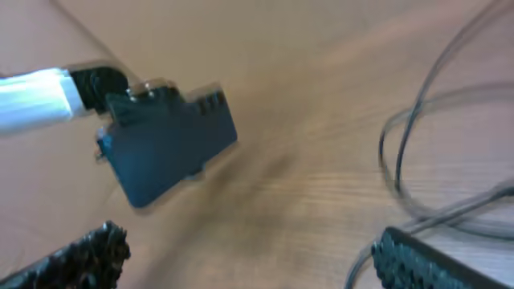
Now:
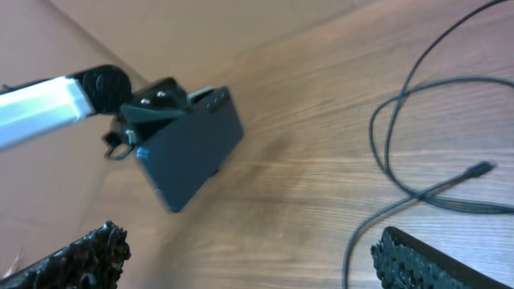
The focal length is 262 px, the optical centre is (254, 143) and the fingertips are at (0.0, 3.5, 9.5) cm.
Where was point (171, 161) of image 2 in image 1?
[144, 153]
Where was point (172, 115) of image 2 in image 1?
[155, 108]
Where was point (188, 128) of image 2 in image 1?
[169, 122]
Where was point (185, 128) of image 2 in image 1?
[166, 122]
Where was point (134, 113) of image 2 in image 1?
[115, 100]
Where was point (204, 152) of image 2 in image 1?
[186, 151]
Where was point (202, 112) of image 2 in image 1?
[190, 112]
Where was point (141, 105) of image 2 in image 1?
[125, 93]
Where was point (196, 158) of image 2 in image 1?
[175, 156]
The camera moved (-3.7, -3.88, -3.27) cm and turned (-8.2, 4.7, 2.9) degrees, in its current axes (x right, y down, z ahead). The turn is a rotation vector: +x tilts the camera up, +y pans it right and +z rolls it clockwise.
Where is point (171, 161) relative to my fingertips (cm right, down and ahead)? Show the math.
In image 1: (144, 153)
Lens distortion: small
With the camera's turn undone = (144, 153) rotated by (8.2, -4.7, -2.9) degrees = (117, 121)
Shift in x = 117 - 171 = -54 px
Pixels from centre = 117 - 254 = -137 px
Depth = (focal length * move right - pixels from centre * move ahead) / shift = (262 * (-3.7) - (-137) * (-3.27)) / (-54) = (-969.4 - 447.99) / (-54) = -1417.39 / (-54) = 26.2 cm
Right of the camera = (x - centre x) * depth / focal length = (171 - 254) * 26.2 / 262 = -8.3 cm
Down from the camera = (y - centre y) * depth / focal length = (161 - 143) * 26.2 / 262 = 1.8 cm
Offset = (right, down, depth) - fingertips = (-8.3, 1.8, 26.2) - (0.0, 3.5, 9.5) = (-8.3, -1.7, 16.7) cm
Between the fingers? no
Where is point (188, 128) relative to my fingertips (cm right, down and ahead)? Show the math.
In image 1: (169, 122)
Lens distortion: small
With the camera's turn undone = (169, 122) rotated by (8.2, -4.7, -2.9) degrees = (140, 87)
Shift in x = 140 - 188 = -48 px
Pixels from centre = 140 - 254 = -114 px
Depth = (focal length * move right - pixels from centre * move ahead) / shift = (262 * (-3.7) - (-114) * (-3.27)) / (-48) = (-969.4 - 372.78) / (-48) = -1342.18 / (-48) = 28.0 cm
Right of the camera = (x - centre x) * depth / focal length = (188 - 254) * 28.0 / 262 = -7.1 cm
Down from the camera = (y - centre y) * depth / focal length = (128 - 143) * 28.0 / 262 = -1.6 cm
Offset = (right, down, depth) - fingertips = (-7.1, -1.6, 28.0) - (0.0, 3.5, 9.5) = (-7.1, -5.1, 18.5) cm
Between the fingers? no
